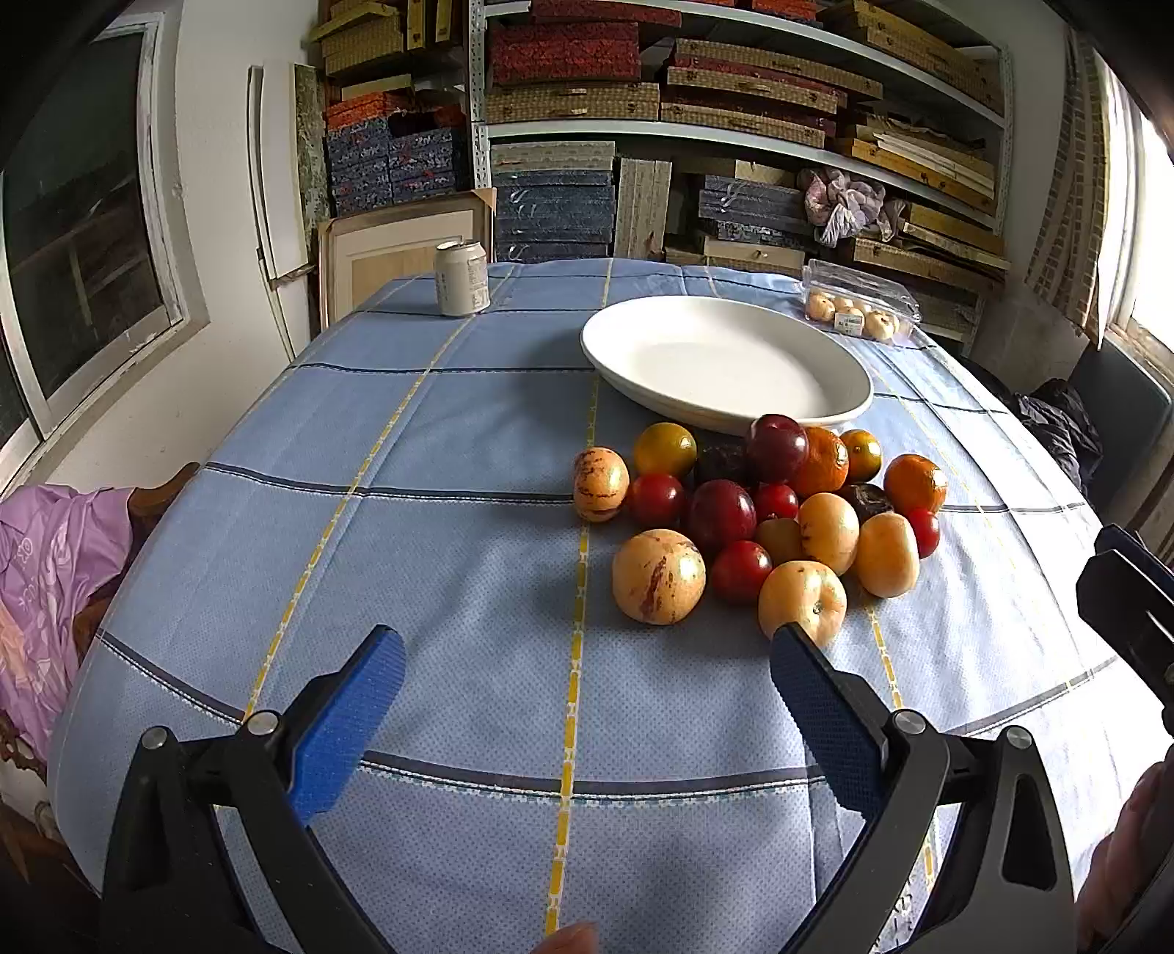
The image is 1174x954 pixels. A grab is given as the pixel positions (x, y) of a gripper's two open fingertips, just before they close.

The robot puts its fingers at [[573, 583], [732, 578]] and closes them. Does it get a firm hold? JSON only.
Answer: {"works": false, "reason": "blocked"}

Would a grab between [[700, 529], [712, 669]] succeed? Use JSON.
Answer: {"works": false, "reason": "slips"}

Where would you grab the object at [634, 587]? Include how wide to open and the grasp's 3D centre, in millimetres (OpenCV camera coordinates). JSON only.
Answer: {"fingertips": [[622, 533], [699, 660]], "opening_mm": 81, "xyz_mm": [32, 43, 208]}

